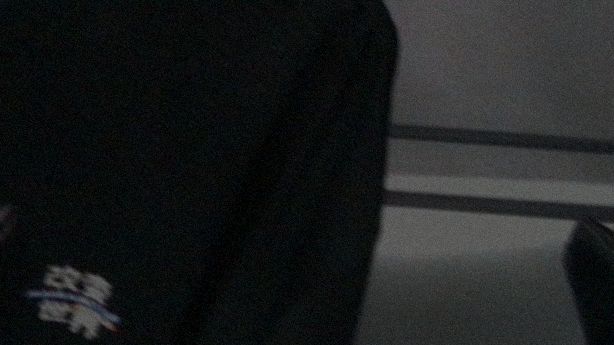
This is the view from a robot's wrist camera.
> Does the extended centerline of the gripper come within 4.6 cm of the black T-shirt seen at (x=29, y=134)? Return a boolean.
false
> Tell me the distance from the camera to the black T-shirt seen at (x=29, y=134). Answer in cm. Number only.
25.1
